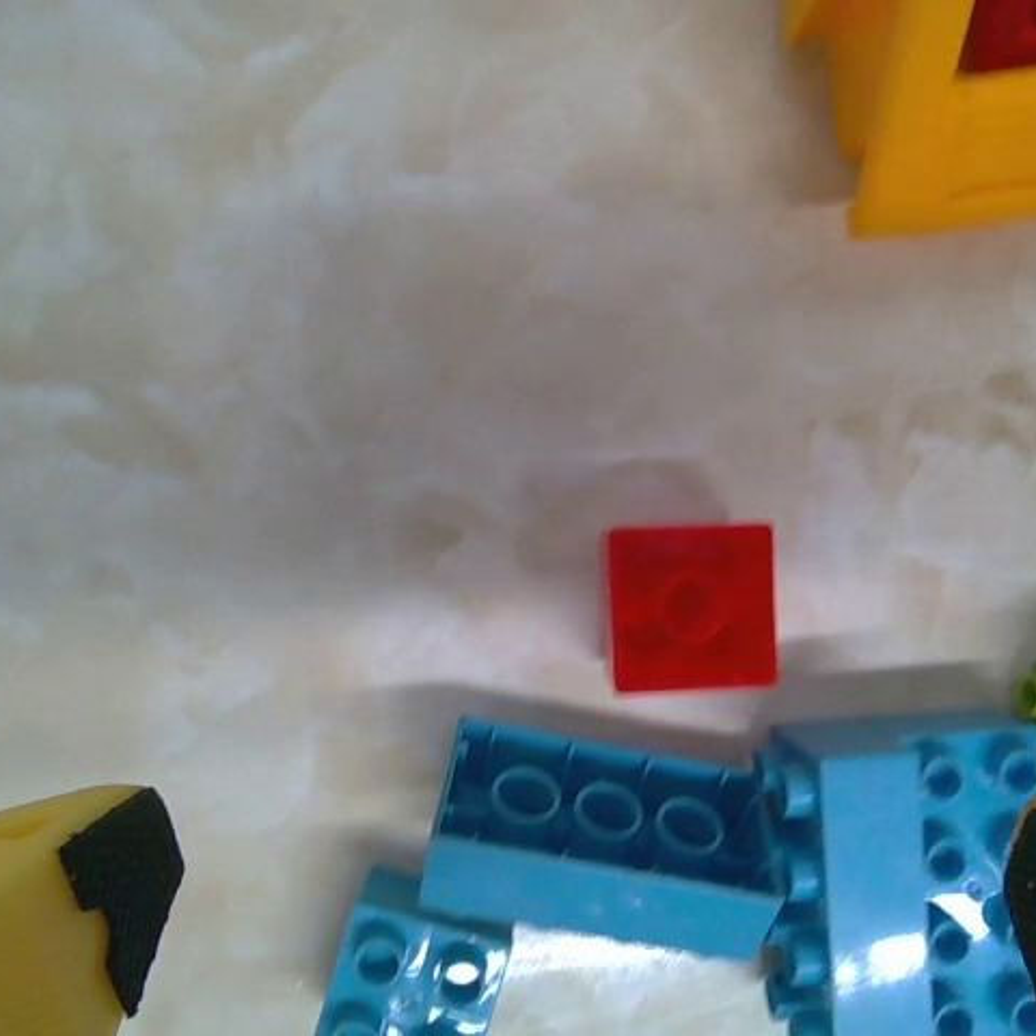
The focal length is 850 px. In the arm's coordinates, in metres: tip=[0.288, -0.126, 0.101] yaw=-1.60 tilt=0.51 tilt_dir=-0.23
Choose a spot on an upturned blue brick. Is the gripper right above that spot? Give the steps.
Upturned blue brick: at (618, 832)
Going straight down, the gripper lands at: (541, 701)
Offset right in the picture ≈ 0.014 m
Offset up in the picture ≈ -0.021 m
Picture right, in the arm's axes = (cos(yaw), sin(yaw)) = (cos(-1.60), sin(-1.60)) = (-0.029, -1.000)
Picture up, in the arm's axes = (-sin(yaw), cos(yaw)) = (1.000, -0.029)
Move = offset right * picture right + offset up * picture up = 0.014 * (-0.029, -1.000) + (-0.021) * (1.000, -0.029) = (-0.021, -0.013) m
Goal = tip + move = (0.288, -0.126) + (-0.021, -0.013) = (0.267, -0.139) m
Length of the move = sqrt((-0.021)^2 + (-0.013)^2) = 0.025 m
Lined up (within 0.02 m)? 0.025 >= 0.02, so no
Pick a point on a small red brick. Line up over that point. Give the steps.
Small red brick: at (691, 607)
Going straight down, the gripper lands at: (541, 701)
Offset right in the picture ≈ 0.027 m
Offset up in the picture ≈ 0.022 m
Picture right, in the arm's axes = (cos(yaw), sin(yaw)) = (cos(-1.60), sin(-1.60)) = (-0.029, -1.000)
Picture up, in the arm's axes = (-sin(yaw), cos(yaw)) = (1.000, -0.029)
Move = offset right * picture right + offset up * picture up = 0.027 * (-0.029, -1.000) + 0.022 * (1.000, -0.029) = (0.021, -0.028) m
Goal = tip + move = (0.288, -0.126) + (0.021, -0.028) = (0.309, -0.154) m
Length of the move = sqrt(0.021^2 + (-0.028)^2) = 0.035 m
Lined up before the move (within 0.02 m)? 0.035 >= 0.02, so no
